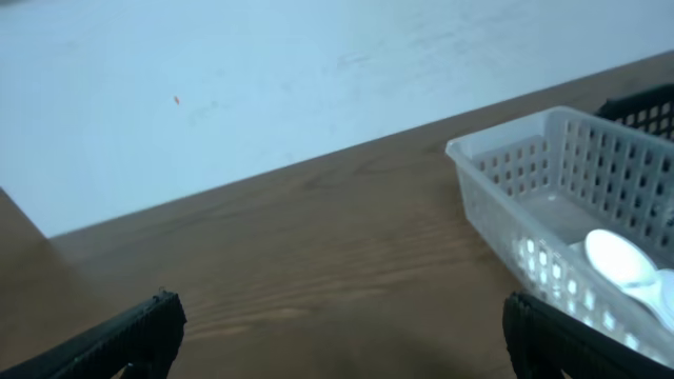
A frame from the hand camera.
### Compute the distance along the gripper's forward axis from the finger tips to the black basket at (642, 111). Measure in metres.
roughly 0.258 metres

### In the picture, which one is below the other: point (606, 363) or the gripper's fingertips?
point (606, 363)

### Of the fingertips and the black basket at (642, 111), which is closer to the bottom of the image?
the fingertips

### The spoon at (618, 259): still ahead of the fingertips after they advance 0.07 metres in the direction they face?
yes

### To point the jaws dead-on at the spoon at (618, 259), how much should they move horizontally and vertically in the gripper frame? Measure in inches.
8.5 inches to the right; 3.6 inches down

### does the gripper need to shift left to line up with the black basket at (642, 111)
no

